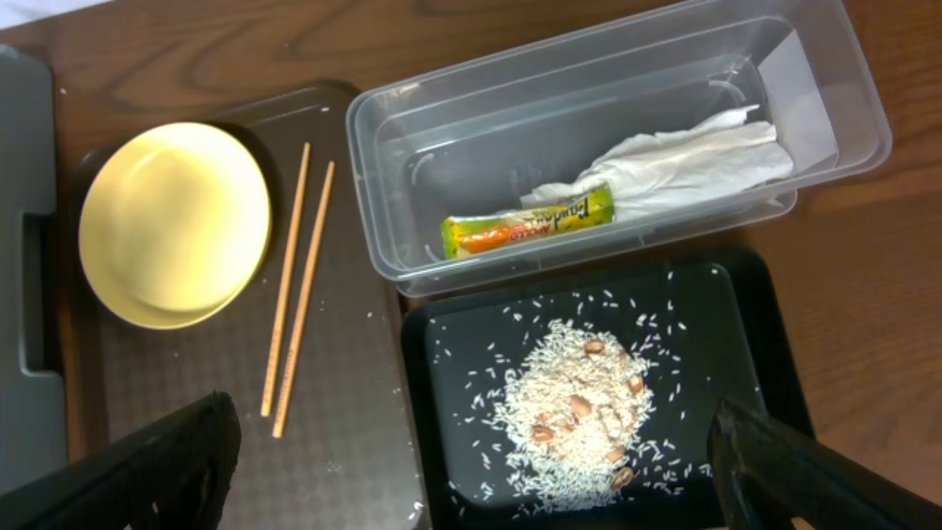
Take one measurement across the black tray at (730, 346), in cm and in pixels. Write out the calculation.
True size ≈ 28.2 cm
Edge pixels: (419, 440), (796, 374)
Size in pixels = √((796 - 419)² + (440 - 374)²) = 383 px
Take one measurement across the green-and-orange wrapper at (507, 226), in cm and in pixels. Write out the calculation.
True size ≈ 13.1 cm
Edge pixels: (443, 239), (612, 205)
Size in pixels = √((612 - 443)² + (239 - 205)²) = 172 px
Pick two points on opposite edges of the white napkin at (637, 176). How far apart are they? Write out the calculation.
True size ≈ 19.3 cm
Edge pixels: (524, 207), (774, 140)
Size in pixels = √((774 - 524)² + (207 - 140)²) = 259 px
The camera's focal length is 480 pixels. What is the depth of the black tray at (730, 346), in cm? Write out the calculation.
Depth = focal length × true size / size in pixels = 480 × 28.2 / 383 = 35.3 cm
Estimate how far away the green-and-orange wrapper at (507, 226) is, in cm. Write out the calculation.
Depth = focal length × true size / size in pixels = 480 × 13.1 / 172 = 36.6 cm
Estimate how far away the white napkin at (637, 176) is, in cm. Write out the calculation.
Depth = focal length × true size / size in pixels = 480 × 19.3 / 259 = 35.8 cm
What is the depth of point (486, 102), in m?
0.366
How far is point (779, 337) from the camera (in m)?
0.342
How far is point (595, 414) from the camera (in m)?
0.365
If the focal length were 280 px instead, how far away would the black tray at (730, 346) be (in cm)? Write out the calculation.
Depth = focal length × true size / size in pixels = 280 × 28.2 / 383 = 20.6 cm
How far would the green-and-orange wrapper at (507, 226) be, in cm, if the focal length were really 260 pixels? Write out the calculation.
Depth = focal length × true size / size in pixels = 260 × 13.1 / 172 = 19.8 cm
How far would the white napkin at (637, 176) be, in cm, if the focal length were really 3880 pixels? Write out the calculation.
Depth = focal length × true size / size in pixels = 3880 × 19.3 / 259 = 289.1 cm
